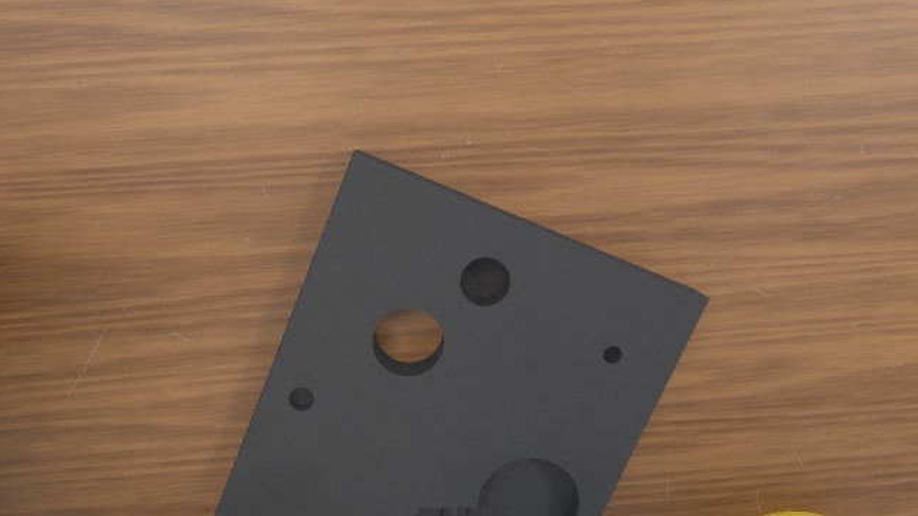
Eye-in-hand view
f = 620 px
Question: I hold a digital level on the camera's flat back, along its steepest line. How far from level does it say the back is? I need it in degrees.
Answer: About 11 deg.

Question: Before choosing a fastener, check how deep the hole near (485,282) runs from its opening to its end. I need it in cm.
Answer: About 0.9 cm.

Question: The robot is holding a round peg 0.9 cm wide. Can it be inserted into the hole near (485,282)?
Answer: Yes.

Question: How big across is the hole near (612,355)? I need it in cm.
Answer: About 0.5 cm.

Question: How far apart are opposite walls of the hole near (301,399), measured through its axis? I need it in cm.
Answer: About 0.7 cm.

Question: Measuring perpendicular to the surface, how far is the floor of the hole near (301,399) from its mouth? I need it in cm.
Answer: About 0.4 cm.

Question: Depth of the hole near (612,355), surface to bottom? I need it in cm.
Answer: About 0.5 cm.

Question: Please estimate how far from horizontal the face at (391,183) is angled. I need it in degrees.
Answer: About 0 deg.

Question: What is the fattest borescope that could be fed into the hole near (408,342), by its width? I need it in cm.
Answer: About 1.9 cm.

